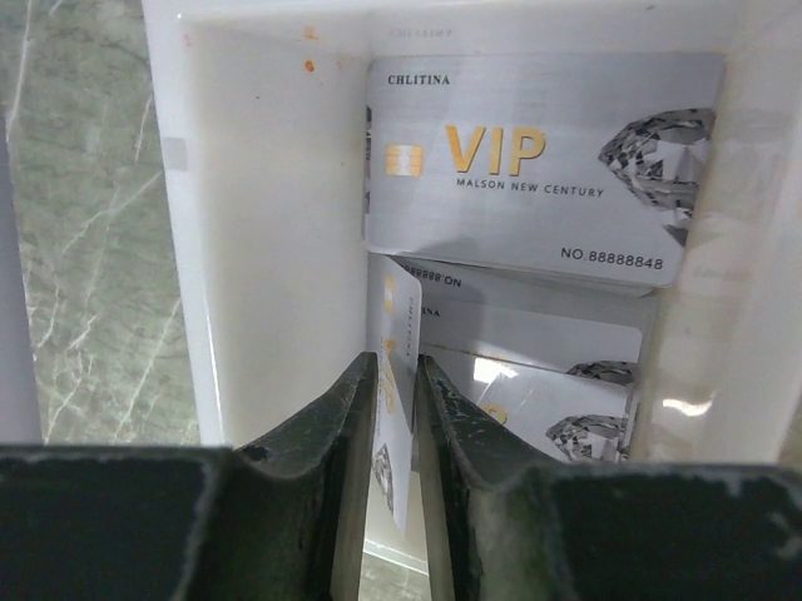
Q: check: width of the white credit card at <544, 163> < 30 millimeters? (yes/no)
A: no
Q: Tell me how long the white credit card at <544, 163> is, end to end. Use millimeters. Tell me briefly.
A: close to 92 millimeters
